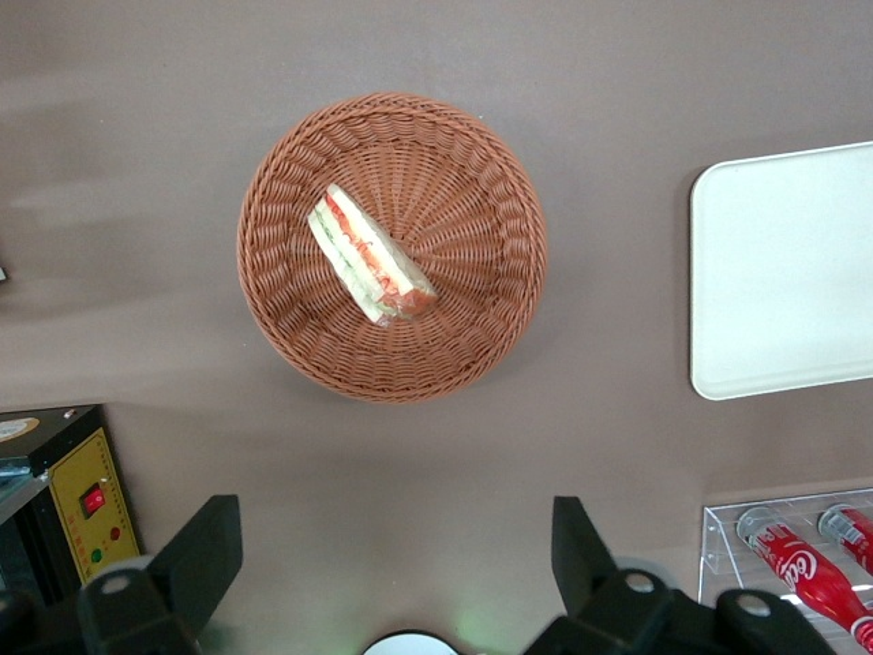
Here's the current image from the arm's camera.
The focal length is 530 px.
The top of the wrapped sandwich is 130 millimetres above the table.
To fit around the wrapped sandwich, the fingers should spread 56 millimetres.
